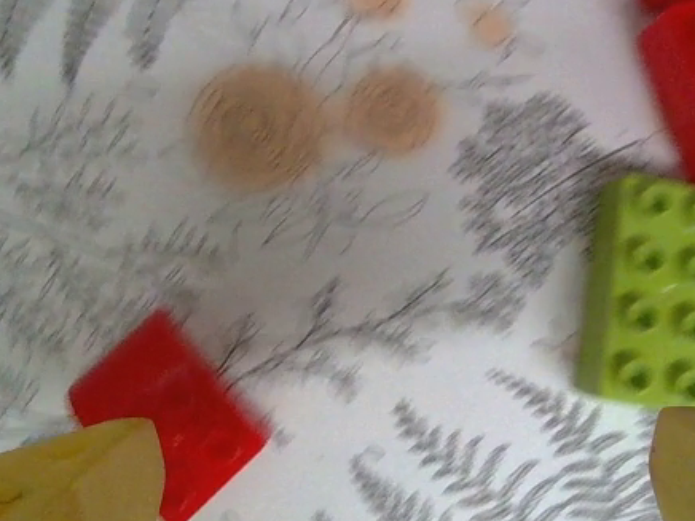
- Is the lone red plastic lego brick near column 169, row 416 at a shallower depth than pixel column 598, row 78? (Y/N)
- Y
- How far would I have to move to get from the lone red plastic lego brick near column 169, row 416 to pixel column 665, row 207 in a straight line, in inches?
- 5.7 inches
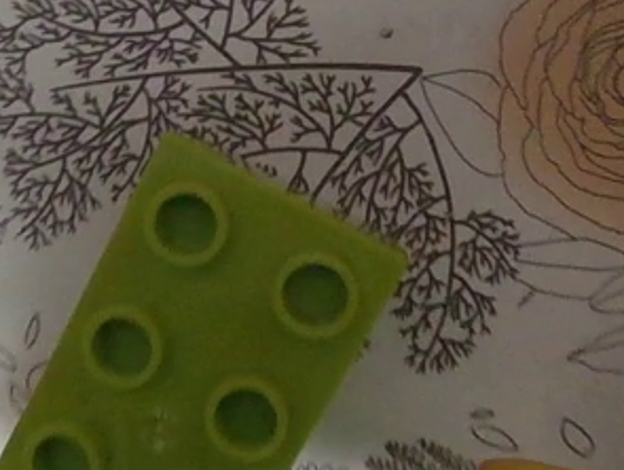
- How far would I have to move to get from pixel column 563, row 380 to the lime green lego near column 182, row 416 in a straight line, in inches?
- 2.0 inches
